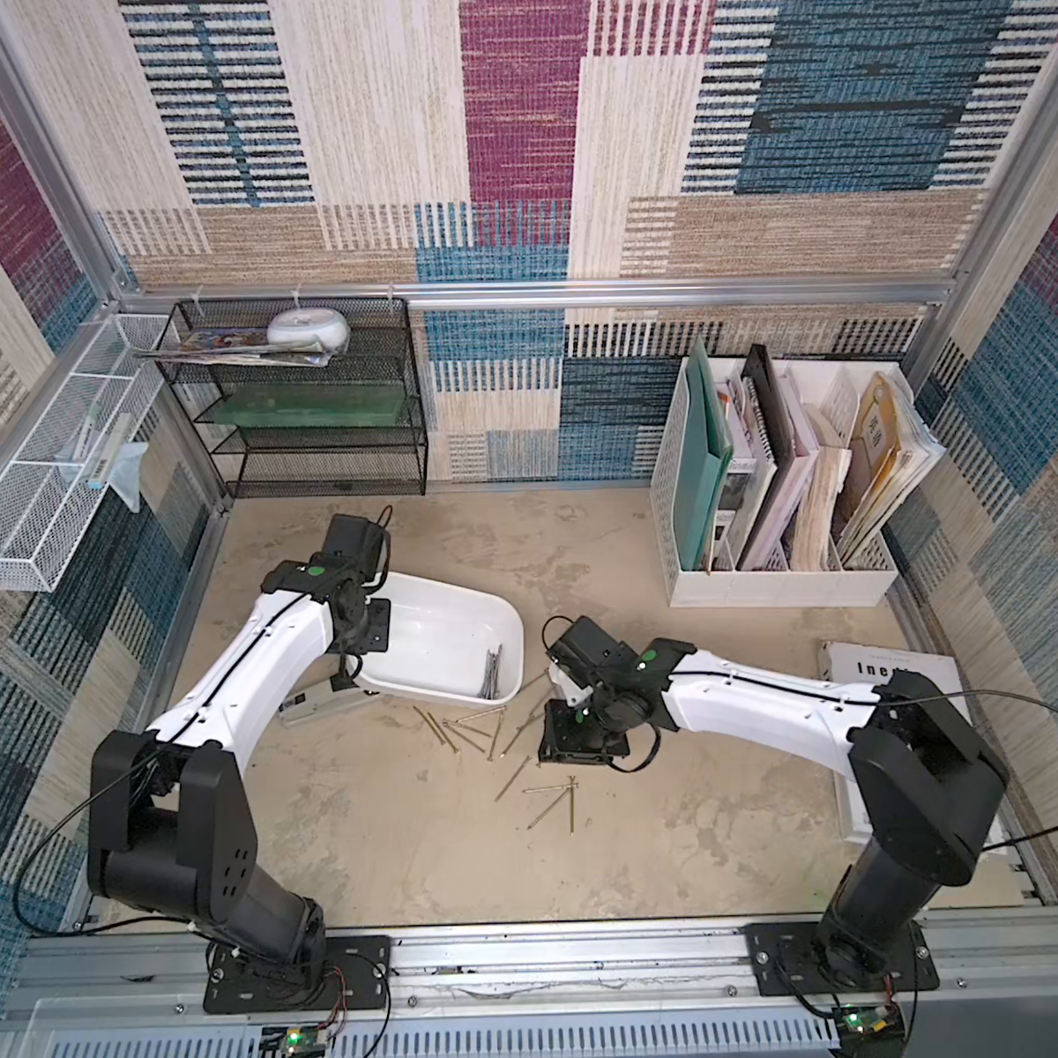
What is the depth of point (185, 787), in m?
0.431
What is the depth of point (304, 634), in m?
0.570
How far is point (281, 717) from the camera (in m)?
0.923
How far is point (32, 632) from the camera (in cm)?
79.1
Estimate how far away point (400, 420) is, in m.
0.980
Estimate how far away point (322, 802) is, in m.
0.874
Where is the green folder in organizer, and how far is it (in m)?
(703, 458), 0.833 m
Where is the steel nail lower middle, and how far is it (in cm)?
(522, 765), 90.4 cm
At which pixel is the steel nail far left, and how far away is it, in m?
(416, 709), 0.950 m
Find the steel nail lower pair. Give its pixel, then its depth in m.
(572, 782), 0.886 m
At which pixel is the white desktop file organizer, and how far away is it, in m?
(762, 471), 0.894 m
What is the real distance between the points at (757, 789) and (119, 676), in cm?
89.6
